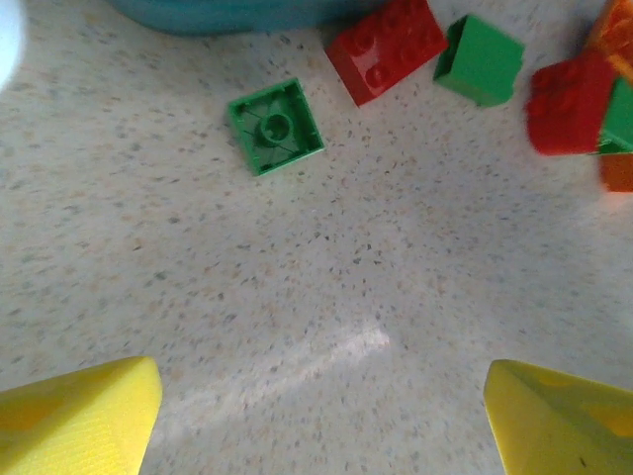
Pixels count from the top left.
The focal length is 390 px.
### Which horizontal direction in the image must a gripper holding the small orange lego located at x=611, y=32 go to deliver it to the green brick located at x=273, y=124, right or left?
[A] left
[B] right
[A]

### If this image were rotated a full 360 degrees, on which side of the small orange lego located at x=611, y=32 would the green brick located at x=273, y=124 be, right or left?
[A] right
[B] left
[B]

